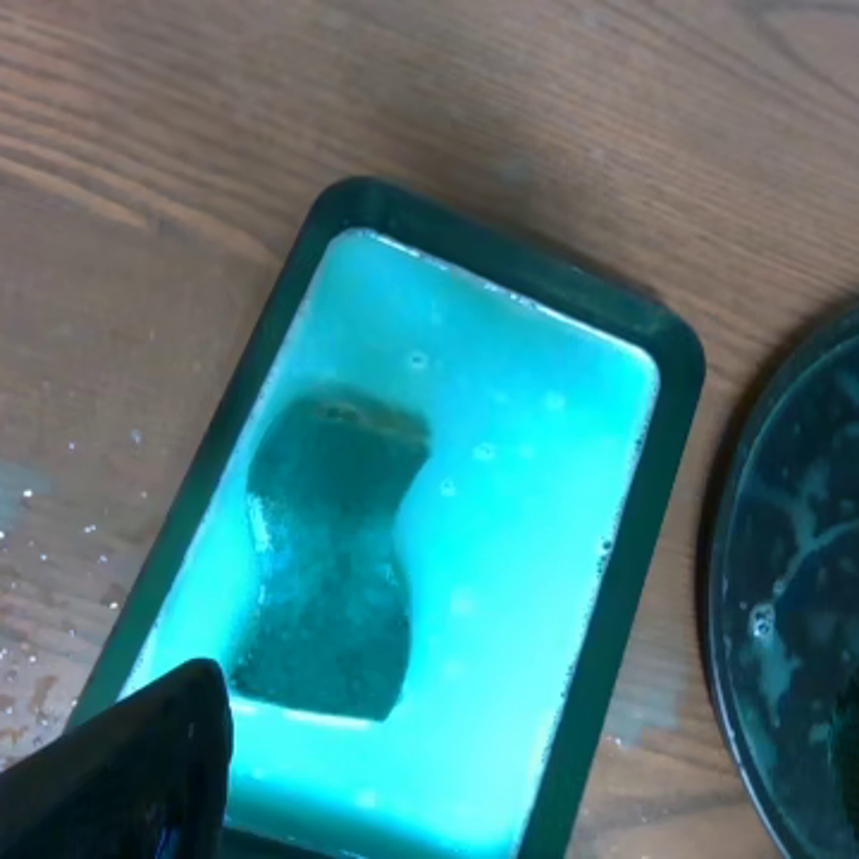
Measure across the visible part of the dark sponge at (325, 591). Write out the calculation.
Real span ≈ 13.1 cm
Edges: (314, 709), (346, 390)
Span in pixels = √((346 − 314)² + (709 − 390)²) = 321 px
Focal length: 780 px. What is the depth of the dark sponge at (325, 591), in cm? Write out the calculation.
Distance = focal length × real span / span in pixels = 780 × 13.1 / 321 = 31.8 cm
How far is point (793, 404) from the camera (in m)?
0.404
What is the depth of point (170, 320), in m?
0.331
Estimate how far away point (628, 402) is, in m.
0.376
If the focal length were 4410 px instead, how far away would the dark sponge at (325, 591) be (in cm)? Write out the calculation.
Distance = focal length × real span / span in pixels = 4410 × 13.1 / 321 = 180.0 cm
